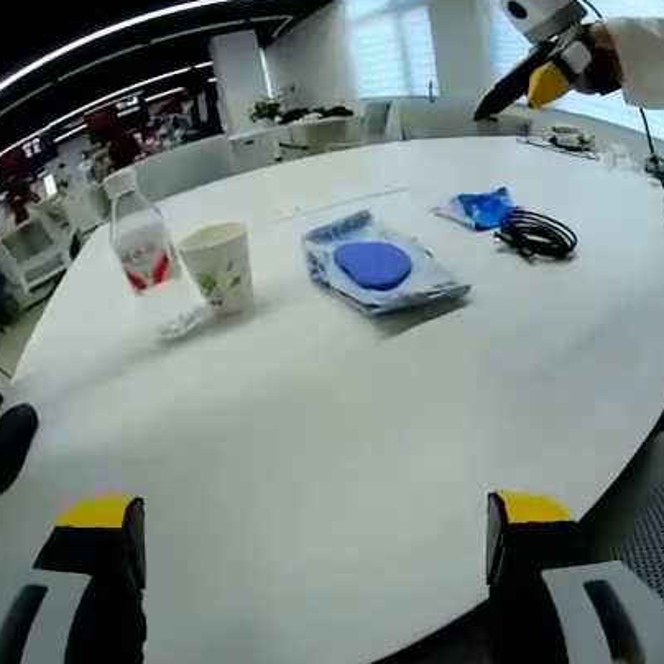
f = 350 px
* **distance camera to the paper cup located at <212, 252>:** 31 centimetres
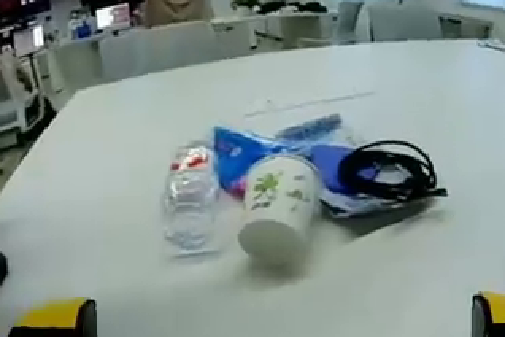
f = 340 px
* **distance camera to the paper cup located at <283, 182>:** 28 centimetres
